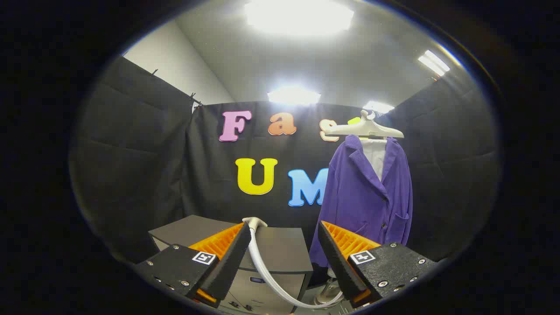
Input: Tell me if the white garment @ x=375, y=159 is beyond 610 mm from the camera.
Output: No
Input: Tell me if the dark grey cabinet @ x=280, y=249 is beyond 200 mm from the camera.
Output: Yes
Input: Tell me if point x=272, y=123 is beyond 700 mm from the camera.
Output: Yes
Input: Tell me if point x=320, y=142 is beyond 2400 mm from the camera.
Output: No
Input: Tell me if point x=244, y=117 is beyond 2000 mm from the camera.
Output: No
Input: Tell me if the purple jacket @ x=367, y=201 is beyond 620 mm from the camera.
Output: No
